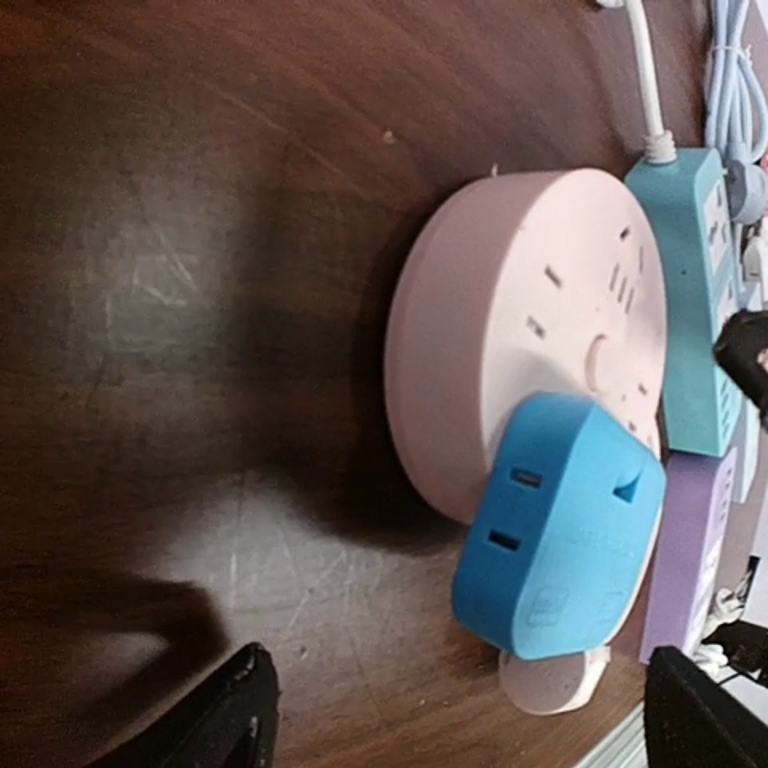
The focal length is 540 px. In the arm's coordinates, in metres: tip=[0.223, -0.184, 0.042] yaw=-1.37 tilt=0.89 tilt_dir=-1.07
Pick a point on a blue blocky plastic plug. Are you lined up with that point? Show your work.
Blue blocky plastic plug: pixel (562, 536)
Going straight down, the gripper lands at: (331, 603)
Gap right in the picture ≈ 0.022 m
Gap up in the picture ≈ 0.024 m
Picture right, in the arm's axes = (cos(yaw), sin(yaw)) = (cos(-1.37), sin(-1.37)) = (0.199, -0.980)
Picture up, in the arm's axes = (-sin(yaw), cos(yaw)) = (0.980, 0.199)
Move = gap right × picture right + gap up × picture up = 0.022 × (0.199, -0.980) + 0.024 × (0.980, 0.199) = (0.028, -0.017) m
Target = tip + move = (0.223, -0.184) + (0.028, -0.017) = (0.251, -0.201) m
Length of the move = √(0.028² + (-0.017)²) = 0.033 m
Lined up (within 0.02 m)? 0.033 ≥ 0.02, so no
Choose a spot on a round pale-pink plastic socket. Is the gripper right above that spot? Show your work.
Round pale-pink plastic socket: pixel (532, 343)
Going straight down, the gripper lands at: (331, 603)
Gap right in the picture ≈ 0.033 m
Gap up in the picture ≈ 0.060 m
Picture right, in the arm's axes = (cos(yaw), sin(yaw)) = (cos(-1.37), sin(-1.37)) = (0.199, -0.980)
Picture up, in the arm's axes = (-sin(yaw), cos(yaw)) = (0.980, 0.199)
Move = gap right × picture right + gap up × picture up = 0.033 × (0.199, -0.980) + 0.060 × (0.980, 0.199) = (0.065, -0.020) m
Target = tip + move = (0.223, -0.184) + (0.065, -0.020) = (0.288, -0.204) m
Length of the move = √(0.065² + (-0.020)²) = 0.068 m
Lined up (within 0.02 m)? 0.068 ≥ 0.02, so no
